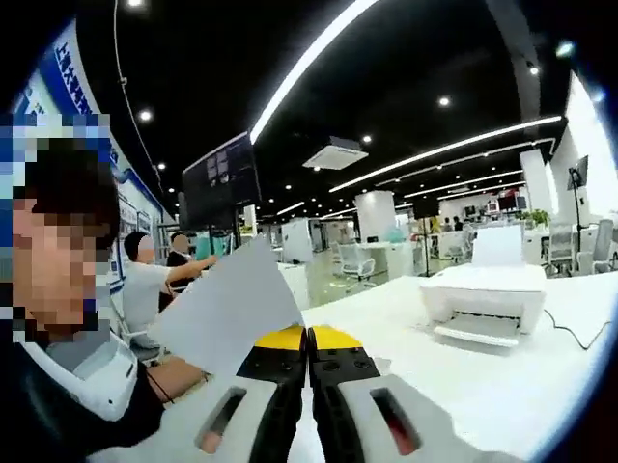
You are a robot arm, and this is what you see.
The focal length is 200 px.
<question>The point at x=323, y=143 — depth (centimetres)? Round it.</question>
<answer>322</answer>
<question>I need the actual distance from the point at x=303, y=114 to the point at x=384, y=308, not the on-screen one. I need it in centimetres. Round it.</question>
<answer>282</answer>
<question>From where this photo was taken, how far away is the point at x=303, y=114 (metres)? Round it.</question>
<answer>2.62</answer>
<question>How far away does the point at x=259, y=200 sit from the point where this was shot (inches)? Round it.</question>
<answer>35</answer>
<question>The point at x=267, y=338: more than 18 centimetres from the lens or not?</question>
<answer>no</answer>
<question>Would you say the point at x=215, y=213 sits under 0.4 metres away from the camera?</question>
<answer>no</answer>
